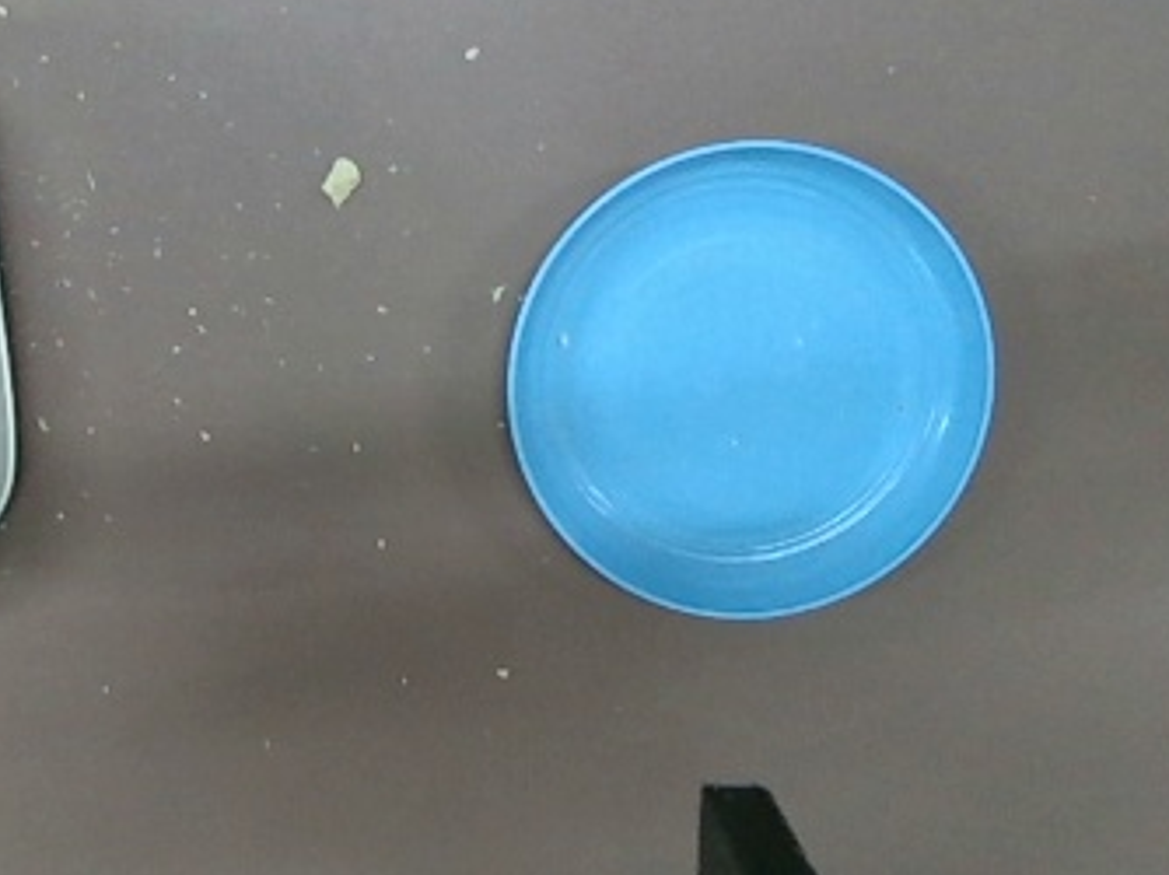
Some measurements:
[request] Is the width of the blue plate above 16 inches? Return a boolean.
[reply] False
